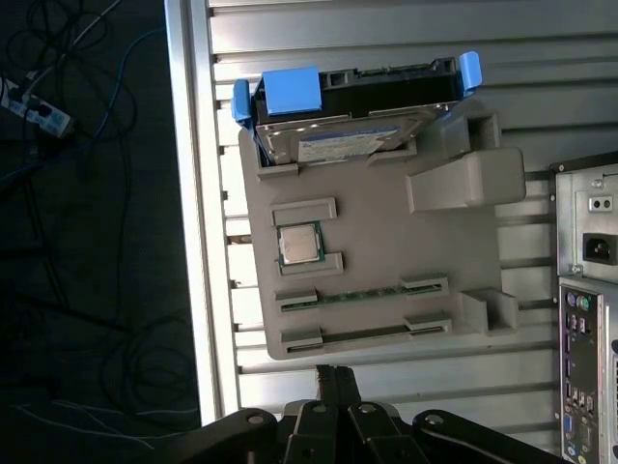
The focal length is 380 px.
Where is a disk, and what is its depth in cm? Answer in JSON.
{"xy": [348, 135], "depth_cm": 22.2}
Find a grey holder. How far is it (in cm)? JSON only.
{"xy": [387, 251], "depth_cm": 33.6}
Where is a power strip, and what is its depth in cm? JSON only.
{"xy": [36, 108], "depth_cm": 106.4}
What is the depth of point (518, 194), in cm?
19.7
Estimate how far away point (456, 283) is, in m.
0.340
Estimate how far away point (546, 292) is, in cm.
35.0
